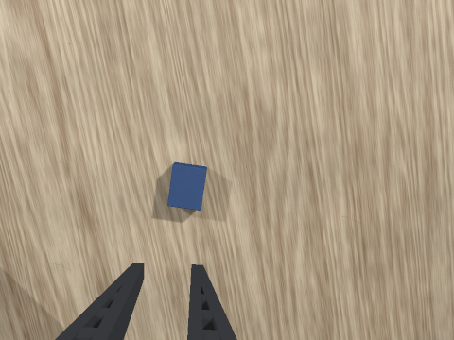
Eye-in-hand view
Q1. Where does the spot at pixel (327,232) sit, left or right, with respect to the gripper?
A) right
B) left
A1. A

Q2. how much do i slide the jaws over and up or down so they're lined up on the block at (186,186)
Report lengths in cm.
A2. 0.2 centimeters to the right, then 0.7 centimeters up.

Q3. Distance from the end of the fingers to the spot at pixel (177,0), please.
A) 7.0 centimeters
B) 39.8 centimeters
C) 12.5 centimeters
D) 22.3 centimeters
A3. D

